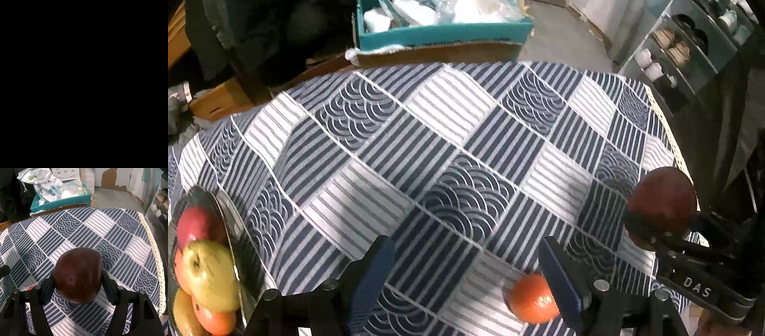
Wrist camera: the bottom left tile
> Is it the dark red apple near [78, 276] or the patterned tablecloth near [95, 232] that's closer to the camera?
The dark red apple, by the look of it.
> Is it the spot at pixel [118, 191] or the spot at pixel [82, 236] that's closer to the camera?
The spot at pixel [82, 236], by the look of it.
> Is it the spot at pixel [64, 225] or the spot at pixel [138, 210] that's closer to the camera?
The spot at pixel [64, 225], by the look of it.
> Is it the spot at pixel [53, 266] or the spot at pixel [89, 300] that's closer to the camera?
The spot at pixel [89, 300], by the look of it.
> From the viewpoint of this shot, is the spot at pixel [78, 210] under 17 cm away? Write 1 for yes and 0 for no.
0
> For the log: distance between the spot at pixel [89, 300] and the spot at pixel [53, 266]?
Estimated: 14.6 cm.
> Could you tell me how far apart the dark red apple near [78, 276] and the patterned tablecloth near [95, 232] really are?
That's roughly 17.9 cm.
